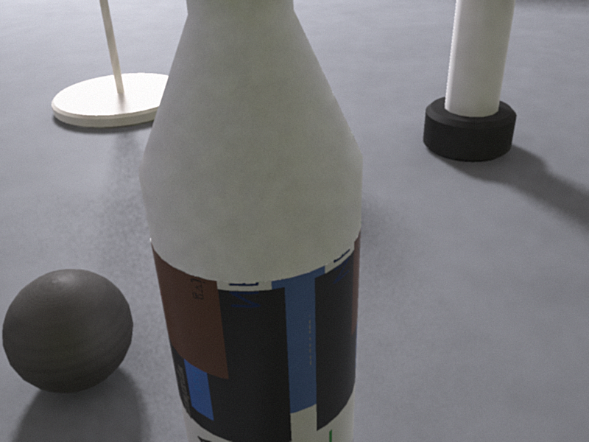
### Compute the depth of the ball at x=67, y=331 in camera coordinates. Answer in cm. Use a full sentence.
The z-distance from the camera to the ball at x=67, y=331 is 24.3 centimetres.

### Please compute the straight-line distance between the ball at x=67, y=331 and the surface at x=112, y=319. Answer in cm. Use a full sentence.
As the crow flies, the ball at x=67, y=331 to the surface at x=112, y=319 is 2.0 centimetres.

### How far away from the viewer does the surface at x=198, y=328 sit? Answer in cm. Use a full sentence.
Measured from the camera, the surface at x=198, y=328 is 15.9 centimetres away.

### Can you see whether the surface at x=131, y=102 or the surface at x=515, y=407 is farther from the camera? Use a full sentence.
In this photo, of the surface at x=131, y=102 and the surface at x=515, y=407, the more distant one is the surface at x=131, y=102.

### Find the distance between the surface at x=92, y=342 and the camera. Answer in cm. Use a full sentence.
Seen from the camera, the surface at x=92, y=342 lies at a depth of 24.7 centimetres.

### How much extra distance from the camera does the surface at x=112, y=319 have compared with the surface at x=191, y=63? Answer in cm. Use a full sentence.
The front-to-back separation from the surface at x=191, y=63 back to the surface at x=112, y=319 is 12.0 centimetres.

